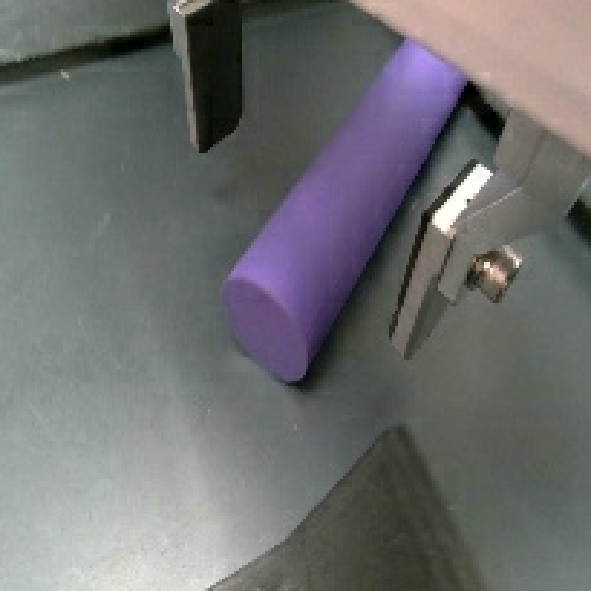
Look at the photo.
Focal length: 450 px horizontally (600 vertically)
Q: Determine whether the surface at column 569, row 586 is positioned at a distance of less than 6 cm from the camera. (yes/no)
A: No.
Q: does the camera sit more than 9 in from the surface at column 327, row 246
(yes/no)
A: No.
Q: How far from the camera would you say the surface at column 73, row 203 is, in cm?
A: About 18.2 cm.
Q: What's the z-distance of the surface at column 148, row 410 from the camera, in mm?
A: About 140 mm.
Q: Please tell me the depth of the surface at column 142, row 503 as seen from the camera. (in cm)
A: About 12.7 cm.
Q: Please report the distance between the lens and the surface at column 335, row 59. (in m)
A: About 0.242 m.
